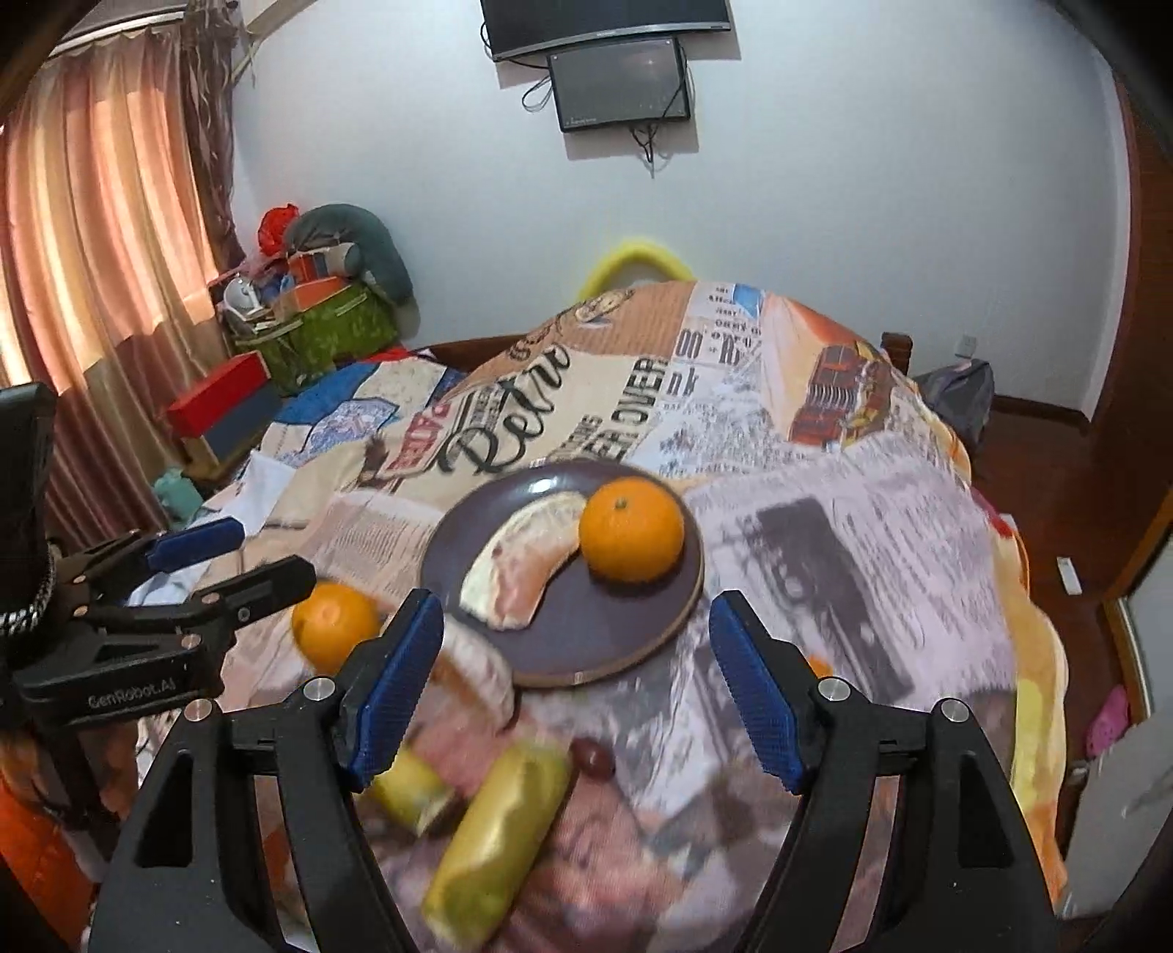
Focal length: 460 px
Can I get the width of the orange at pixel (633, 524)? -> 6.5 cm
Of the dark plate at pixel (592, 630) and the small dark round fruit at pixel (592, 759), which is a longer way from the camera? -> The dark plate
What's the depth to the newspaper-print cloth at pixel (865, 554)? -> 27.4 cm
